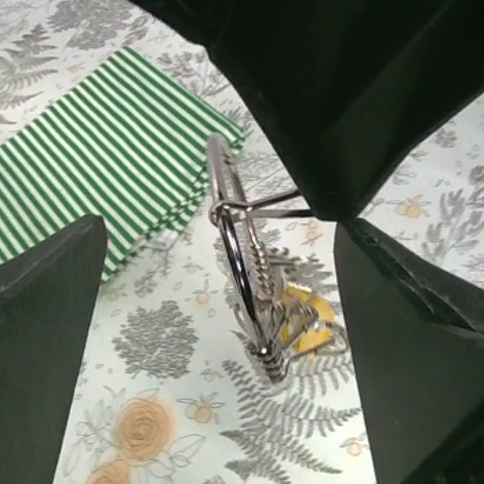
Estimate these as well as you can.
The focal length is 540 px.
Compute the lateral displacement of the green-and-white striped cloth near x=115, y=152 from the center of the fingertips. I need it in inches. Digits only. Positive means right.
-3.9
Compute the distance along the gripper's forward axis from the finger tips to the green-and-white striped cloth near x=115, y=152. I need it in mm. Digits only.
234
